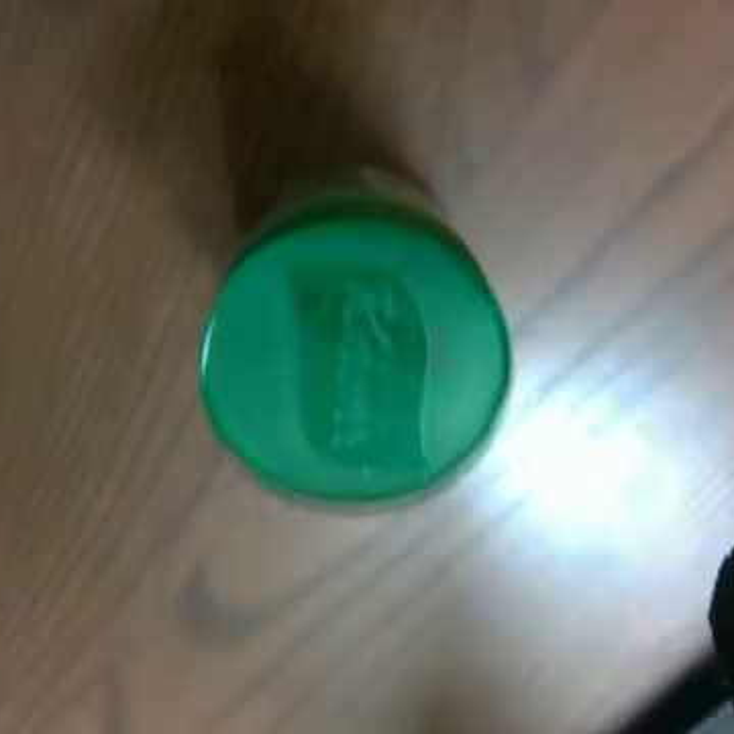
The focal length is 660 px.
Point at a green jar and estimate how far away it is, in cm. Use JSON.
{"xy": [357, 365], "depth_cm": 13.5}
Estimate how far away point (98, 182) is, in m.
0.202
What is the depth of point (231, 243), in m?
0.209
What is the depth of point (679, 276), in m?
0.212
